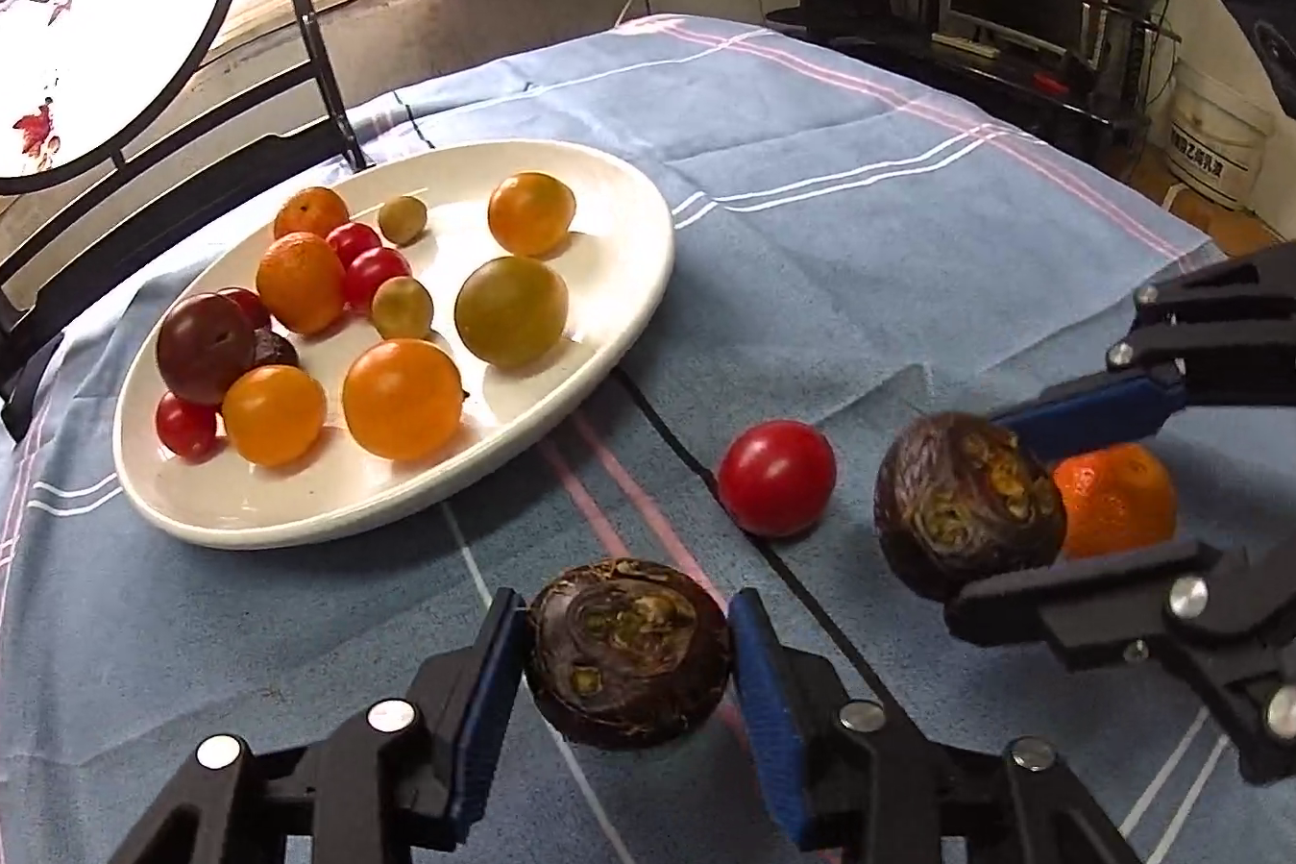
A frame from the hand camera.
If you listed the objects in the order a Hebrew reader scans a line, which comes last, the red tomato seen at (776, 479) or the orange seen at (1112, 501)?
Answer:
the red tomato
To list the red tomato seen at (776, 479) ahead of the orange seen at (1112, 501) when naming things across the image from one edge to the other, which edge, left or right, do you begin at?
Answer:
left
